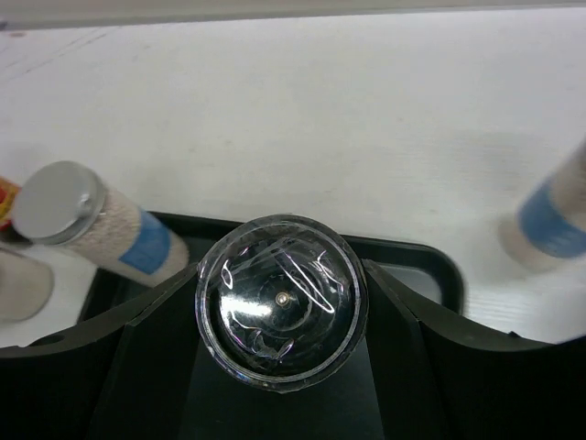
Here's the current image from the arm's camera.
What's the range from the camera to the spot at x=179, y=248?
0.348 meters

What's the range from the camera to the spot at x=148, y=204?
0.401 meters

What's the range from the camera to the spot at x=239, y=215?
0.377 meters

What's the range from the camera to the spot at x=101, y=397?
0.068 meters

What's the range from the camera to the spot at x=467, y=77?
0.397 meters

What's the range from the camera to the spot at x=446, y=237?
0.333 meters

